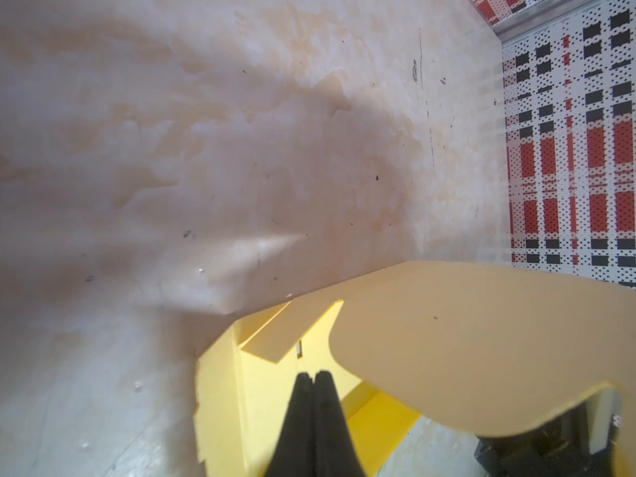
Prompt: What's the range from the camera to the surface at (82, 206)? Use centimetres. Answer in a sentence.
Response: The camera sees the surface at (82, 206) at a depth of 10.6 centimeters.

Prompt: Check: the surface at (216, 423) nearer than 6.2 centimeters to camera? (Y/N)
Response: N

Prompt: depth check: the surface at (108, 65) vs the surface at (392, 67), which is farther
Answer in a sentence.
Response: Comparing the surface at (392, 67) and the surface at (108, 65), the more distant object is the surface at (392, 67).

